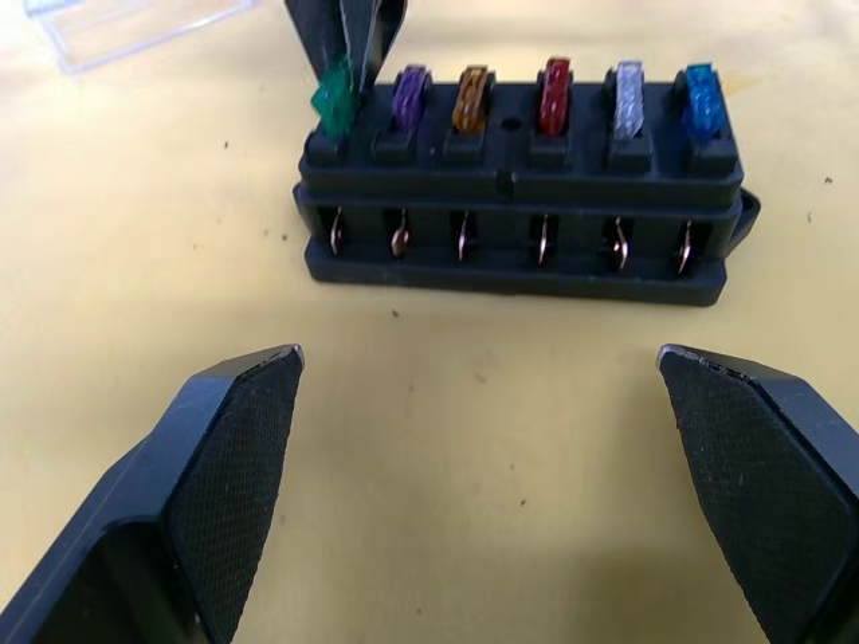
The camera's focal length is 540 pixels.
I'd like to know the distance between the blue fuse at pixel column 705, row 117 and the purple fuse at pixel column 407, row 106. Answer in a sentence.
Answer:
Taking depth into account, the blue fuse at pixel column 705, row 117 and the purple fuse at pixel column 407, row 106 are 6.0 cm apart.
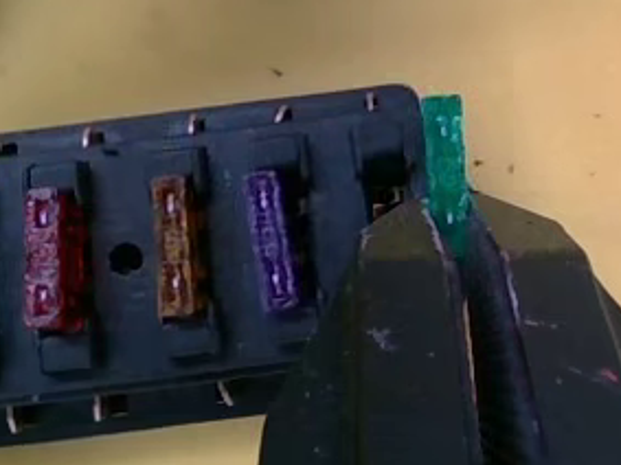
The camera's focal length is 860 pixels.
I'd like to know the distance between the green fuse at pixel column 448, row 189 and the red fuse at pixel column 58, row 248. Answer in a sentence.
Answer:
Taking depth into account, the green fuse at pixel column 448, row 189 and the red fuse at pixel column 58, row 248 are 5.8 cm apart.
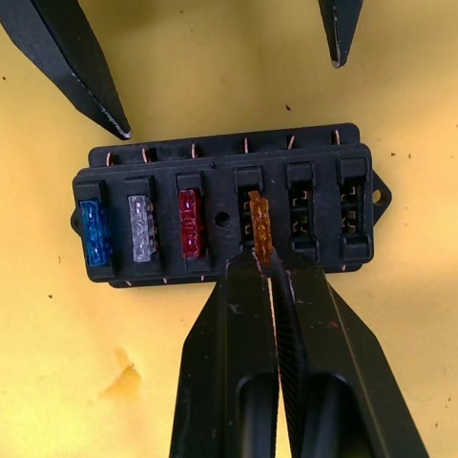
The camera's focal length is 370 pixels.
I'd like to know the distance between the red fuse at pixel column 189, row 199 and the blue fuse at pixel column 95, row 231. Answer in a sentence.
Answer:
Taking depth into account, the red fuse at pixel column 189, row 199 and the blue fuse at pixel column 95, row 231 are 3.0 cm apart.
